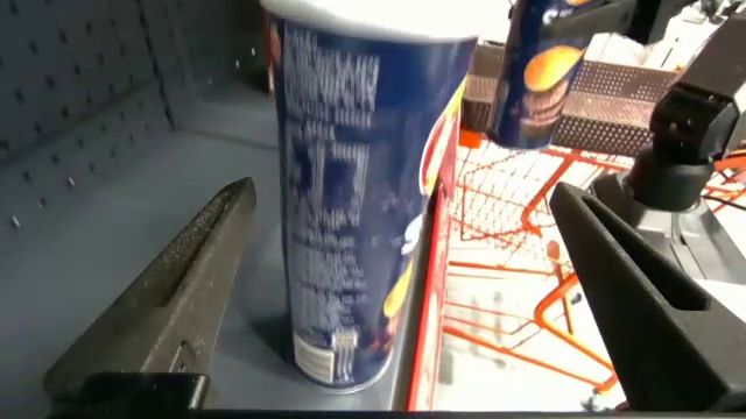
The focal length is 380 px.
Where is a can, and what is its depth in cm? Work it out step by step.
Location: (542, 59)
Edges: (503, 63), (573, 78)
Span in pixels = √((573 − 503)² + (78 − 63)²) = 72 px
Real span ≈ 6.5 cm
Distance = focal length × real span ÷ span in pixels = 380 × 6.5 ÷ 72 = 34.3 cm
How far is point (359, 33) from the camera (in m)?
0.10
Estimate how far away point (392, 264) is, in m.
0.16
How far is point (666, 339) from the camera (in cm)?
7.7
